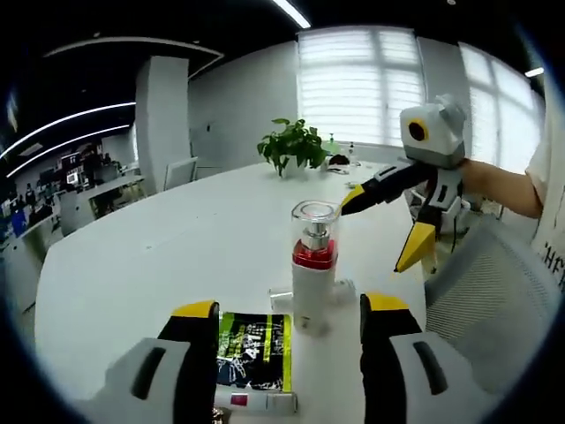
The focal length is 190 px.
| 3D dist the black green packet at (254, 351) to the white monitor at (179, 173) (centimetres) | 123.5 |
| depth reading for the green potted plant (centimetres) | 90.3 |
